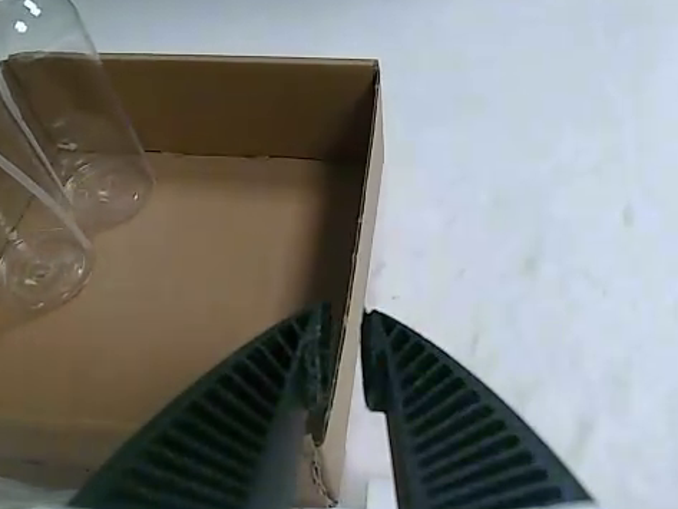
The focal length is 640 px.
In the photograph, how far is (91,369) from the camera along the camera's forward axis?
27.3 cm

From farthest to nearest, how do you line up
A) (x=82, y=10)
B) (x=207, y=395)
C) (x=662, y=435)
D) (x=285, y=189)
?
(x=82, y=10)
(x=285, y=189)
(x=662, y=435)
(x=207, y=395)

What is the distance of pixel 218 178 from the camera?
33.3cm

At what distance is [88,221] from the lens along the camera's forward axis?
307mm

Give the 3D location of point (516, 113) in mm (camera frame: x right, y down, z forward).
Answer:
(98, -78, 353)

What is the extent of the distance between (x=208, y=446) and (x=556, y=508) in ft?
0.16

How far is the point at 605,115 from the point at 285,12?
8.54 inches

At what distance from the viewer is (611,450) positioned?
9.21 inches

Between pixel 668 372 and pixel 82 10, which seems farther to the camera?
pixel 82 10

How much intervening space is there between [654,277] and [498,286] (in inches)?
2.68

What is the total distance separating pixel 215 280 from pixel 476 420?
21.0 cm

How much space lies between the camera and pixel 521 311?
10.75 inches

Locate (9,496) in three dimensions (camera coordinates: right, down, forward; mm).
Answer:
(-111, 82, 225)

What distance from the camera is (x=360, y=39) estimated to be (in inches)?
16.16

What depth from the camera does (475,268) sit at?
0.945 ft

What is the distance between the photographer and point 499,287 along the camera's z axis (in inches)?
11.08

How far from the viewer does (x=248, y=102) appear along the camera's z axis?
30.5 cm

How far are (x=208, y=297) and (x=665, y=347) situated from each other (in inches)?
7.65

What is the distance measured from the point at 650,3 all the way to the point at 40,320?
15.78 inches

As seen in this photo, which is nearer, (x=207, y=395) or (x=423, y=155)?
(x=207, y=395)

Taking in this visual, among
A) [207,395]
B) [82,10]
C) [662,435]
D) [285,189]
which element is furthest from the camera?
[82,10]

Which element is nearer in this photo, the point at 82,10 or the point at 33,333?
the point at 33,333

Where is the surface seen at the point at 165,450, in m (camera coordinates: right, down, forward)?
(-0.025, 0.028, 0.094)
